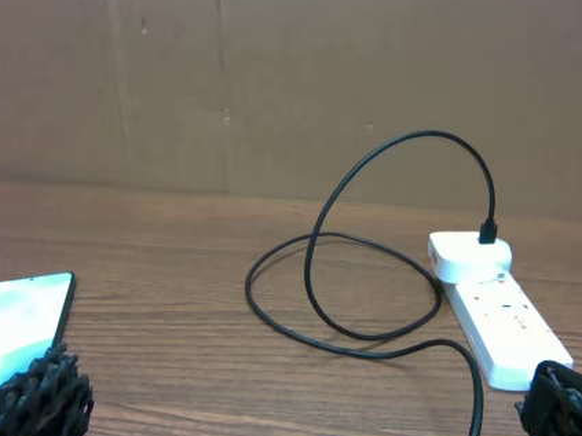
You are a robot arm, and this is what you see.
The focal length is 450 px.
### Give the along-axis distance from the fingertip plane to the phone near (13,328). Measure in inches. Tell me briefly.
Still 8.6 in.

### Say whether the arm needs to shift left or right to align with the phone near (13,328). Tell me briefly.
For the phone near (13,328), it's left.

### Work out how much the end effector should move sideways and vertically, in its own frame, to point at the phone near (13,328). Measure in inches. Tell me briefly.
Move 9.7 in to the left and 6.3 in down.

